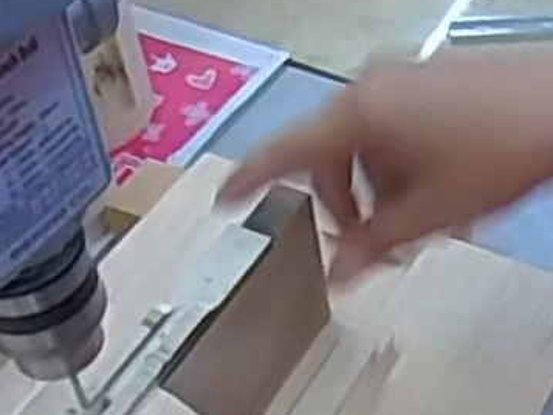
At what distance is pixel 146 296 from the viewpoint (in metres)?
0.498

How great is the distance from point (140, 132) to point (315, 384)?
0.789 feet

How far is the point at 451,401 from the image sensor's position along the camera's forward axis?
0.429 meters

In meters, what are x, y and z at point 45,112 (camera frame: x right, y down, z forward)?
(-0.051, -0.021, 0.246)

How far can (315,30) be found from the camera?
659 mm

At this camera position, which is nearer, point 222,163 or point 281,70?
point 222,163

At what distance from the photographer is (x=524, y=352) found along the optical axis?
446 millimetres

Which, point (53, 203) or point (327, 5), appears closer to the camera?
point (53, 203)

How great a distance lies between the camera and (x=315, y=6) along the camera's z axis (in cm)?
67.3

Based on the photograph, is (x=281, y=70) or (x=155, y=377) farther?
(x=281, y=70)

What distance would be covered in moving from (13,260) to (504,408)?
24.3 centimetres

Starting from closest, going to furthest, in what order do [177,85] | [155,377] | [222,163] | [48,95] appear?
[48,95], [155,377], [222,163], [177,85]

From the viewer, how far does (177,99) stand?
633mm

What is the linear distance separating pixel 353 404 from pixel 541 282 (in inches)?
4.17

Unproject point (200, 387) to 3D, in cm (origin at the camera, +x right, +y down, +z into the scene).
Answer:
(-2.6, 6.2, 37.4)

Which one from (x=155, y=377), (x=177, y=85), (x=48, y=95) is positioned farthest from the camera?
(x=177, y=85)

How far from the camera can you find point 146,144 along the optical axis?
2.000ft

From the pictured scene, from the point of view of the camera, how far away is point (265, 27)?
673mm

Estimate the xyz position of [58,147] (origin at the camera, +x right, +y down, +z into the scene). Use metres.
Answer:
(-0.050, -0.014, 0.253)

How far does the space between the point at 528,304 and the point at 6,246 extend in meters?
0.271

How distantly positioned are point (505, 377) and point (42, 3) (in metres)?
0.302

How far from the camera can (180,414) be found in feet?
1.120
